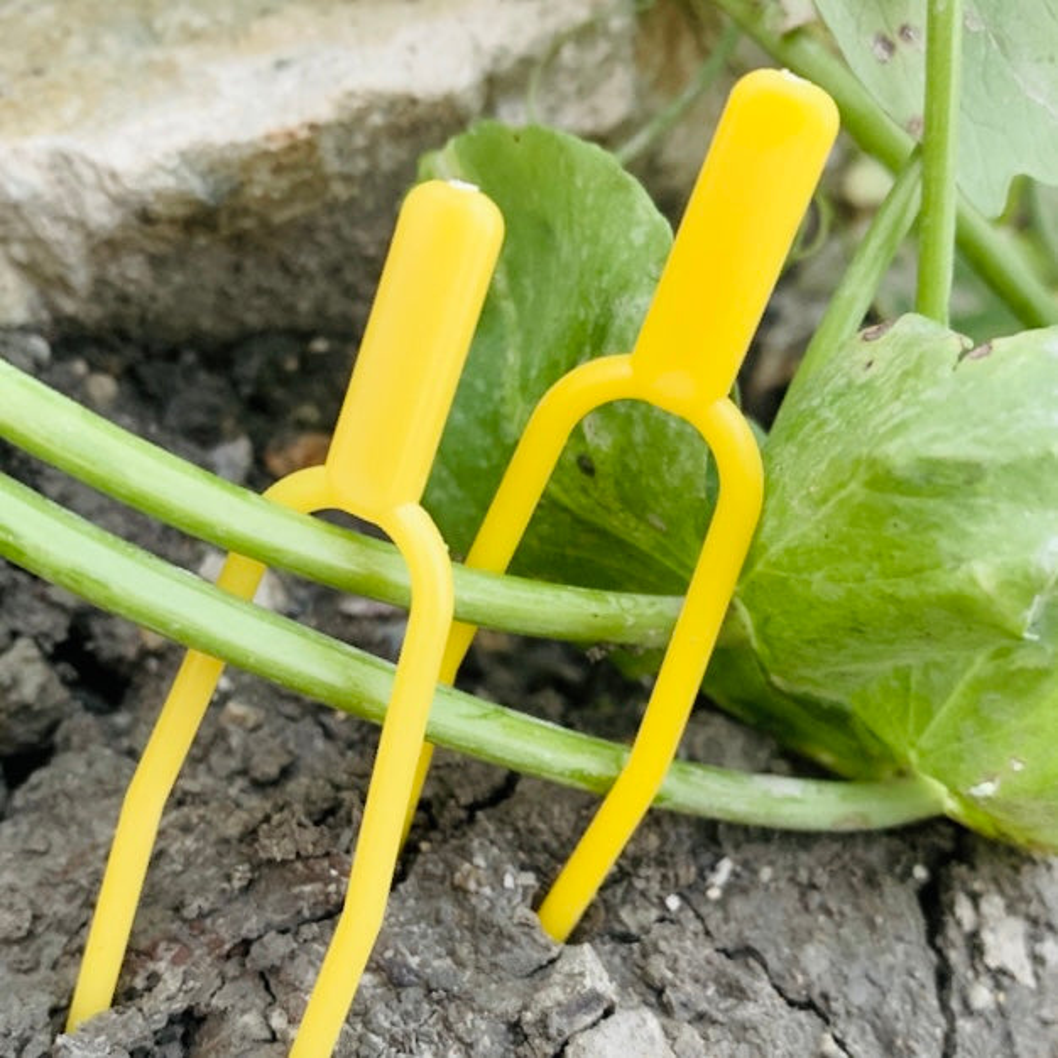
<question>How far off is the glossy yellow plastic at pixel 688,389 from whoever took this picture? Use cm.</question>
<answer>19.6 centimetres</answer>
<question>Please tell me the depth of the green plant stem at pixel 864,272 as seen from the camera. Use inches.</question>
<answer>9.0 inches</answer>
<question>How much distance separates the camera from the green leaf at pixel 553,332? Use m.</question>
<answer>0.230 metres</answer>
